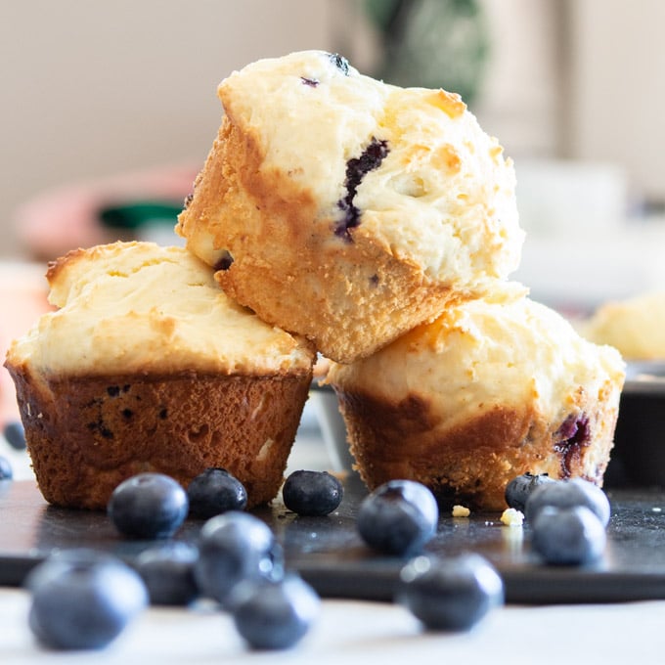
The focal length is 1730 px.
which is nearer, the blueberry muffin at (349, 203) or the blueberry at (83, 599)
The blueberry is closer to the camera.
Quick check: width of the blueberry at (83, 599)?
That'd be about 0.7in.
In the real world, how wide is the blueberry muffin at (349, 203)?
Approximately 2.7in.
Taking depth into account, what's the distance between the blueberry at (83, 599) and the blueberry muffin at (349, 203)?
About 4.7in apart.
